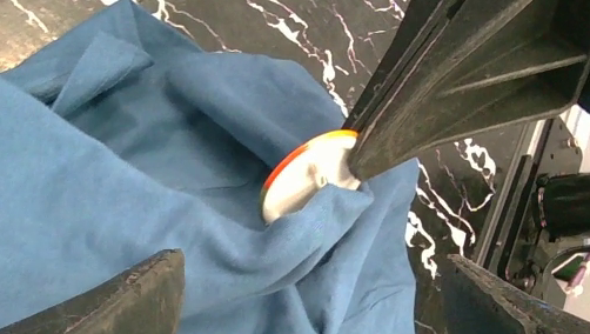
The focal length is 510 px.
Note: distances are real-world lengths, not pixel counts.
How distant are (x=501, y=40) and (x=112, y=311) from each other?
13.0 cm

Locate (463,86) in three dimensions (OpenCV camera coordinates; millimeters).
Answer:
(52, -24, 156)

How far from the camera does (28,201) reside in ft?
0.584

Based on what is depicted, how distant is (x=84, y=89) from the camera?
222mm

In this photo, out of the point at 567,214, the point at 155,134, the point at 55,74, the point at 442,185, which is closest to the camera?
the point at 55,74

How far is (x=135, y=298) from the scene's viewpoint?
4.40 inches

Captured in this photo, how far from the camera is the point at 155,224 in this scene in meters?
0.172

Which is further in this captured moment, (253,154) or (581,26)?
(253,154)

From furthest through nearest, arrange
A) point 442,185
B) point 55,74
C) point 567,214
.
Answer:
point 567,214
point 442,185
point 55,74

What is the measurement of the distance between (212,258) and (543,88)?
12.7cm

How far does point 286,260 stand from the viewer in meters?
0.161

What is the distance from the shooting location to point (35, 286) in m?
0.171

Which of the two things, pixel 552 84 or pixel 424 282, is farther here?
pixel 424 282

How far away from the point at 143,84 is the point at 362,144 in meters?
0.133

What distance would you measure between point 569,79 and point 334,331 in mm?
155

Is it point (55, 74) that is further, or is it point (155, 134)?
point (155, 134)

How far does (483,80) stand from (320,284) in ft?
0.445

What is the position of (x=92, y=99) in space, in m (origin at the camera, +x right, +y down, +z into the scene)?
(-0.090, -0.030, 0.234)

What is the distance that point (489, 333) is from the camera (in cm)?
10.4

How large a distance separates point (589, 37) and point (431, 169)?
9.96 inches

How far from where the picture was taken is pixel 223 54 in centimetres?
26.6

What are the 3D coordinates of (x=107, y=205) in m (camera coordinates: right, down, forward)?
(-0.064, 0.013, 0.176)

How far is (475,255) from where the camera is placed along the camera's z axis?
1.373 feet
